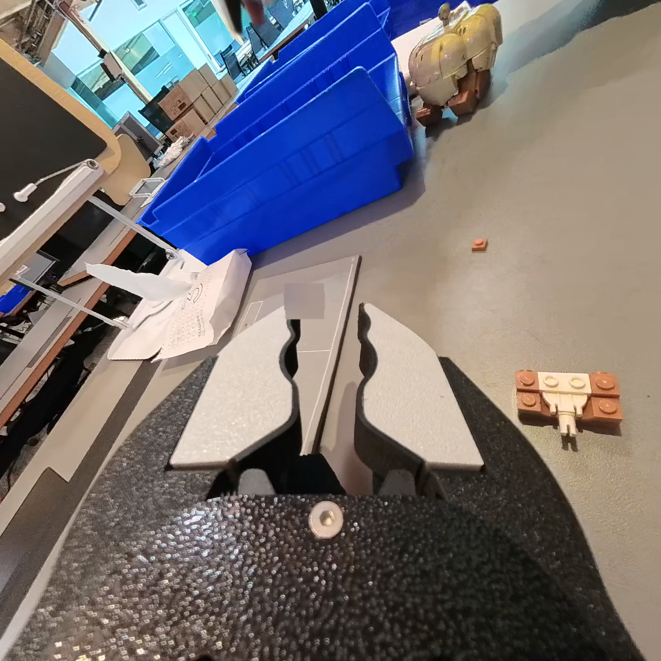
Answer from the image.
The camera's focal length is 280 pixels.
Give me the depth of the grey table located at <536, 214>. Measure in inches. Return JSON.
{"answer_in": 7}
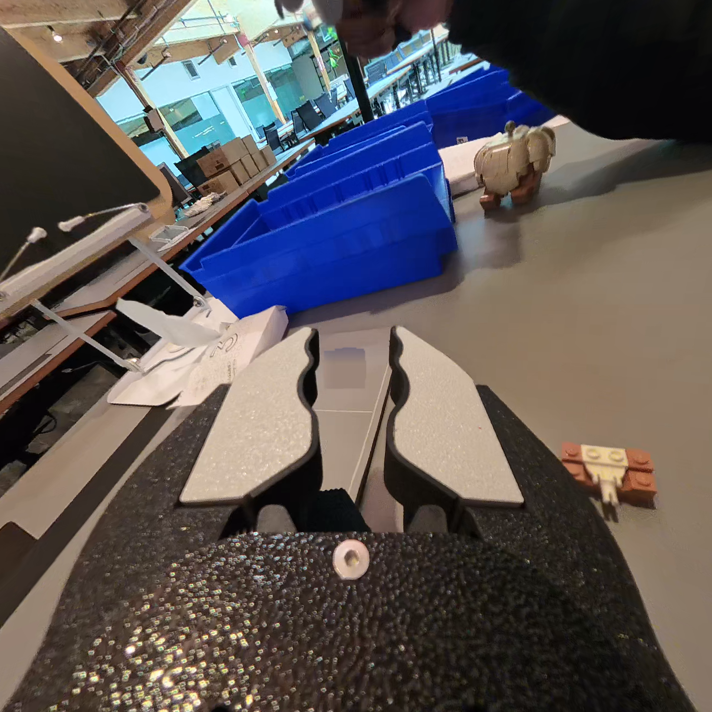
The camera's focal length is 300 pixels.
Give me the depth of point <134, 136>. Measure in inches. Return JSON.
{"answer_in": 194}
